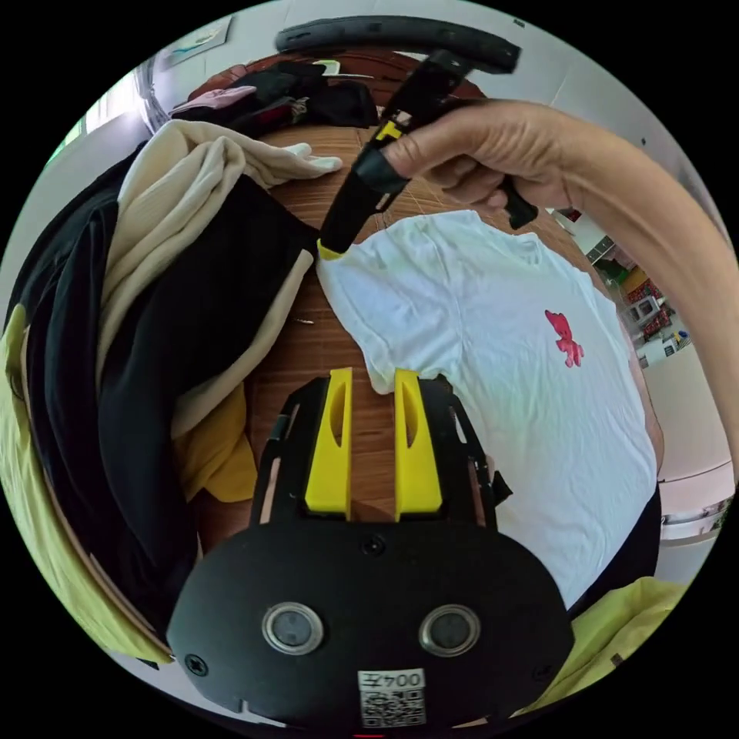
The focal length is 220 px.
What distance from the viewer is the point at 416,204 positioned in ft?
1.259

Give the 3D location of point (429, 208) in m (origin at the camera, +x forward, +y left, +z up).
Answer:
(0.385, -0.125, 0.369)

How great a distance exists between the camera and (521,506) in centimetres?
19.6

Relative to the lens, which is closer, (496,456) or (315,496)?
(315,496)

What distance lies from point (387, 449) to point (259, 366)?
164mm

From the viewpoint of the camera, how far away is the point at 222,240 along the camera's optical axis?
176 mm

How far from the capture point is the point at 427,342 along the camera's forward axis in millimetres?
246

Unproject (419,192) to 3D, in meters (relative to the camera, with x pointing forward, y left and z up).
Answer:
(0.415, -0.115, 0.453)

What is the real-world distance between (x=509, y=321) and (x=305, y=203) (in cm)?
43.2

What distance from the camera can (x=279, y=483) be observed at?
65 mm

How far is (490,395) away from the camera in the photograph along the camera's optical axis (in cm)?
24.5

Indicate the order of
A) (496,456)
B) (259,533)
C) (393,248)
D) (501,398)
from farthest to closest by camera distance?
(393,248), (501,398), (496,456), (259,533)

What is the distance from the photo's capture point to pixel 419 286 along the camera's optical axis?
0.276 metres

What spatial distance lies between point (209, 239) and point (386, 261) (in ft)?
0.734

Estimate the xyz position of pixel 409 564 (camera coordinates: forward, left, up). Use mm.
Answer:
(41, -9, -47)

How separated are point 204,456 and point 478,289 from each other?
412mm

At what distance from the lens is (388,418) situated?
22.3 cm

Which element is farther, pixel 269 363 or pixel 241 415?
pixel 269 363

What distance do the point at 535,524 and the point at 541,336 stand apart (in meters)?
0.295

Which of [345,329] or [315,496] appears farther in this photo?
[345,329]

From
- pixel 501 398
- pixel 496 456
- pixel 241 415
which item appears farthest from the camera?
pixel 501 398

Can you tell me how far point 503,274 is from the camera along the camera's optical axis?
339 mm

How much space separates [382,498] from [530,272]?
514mm
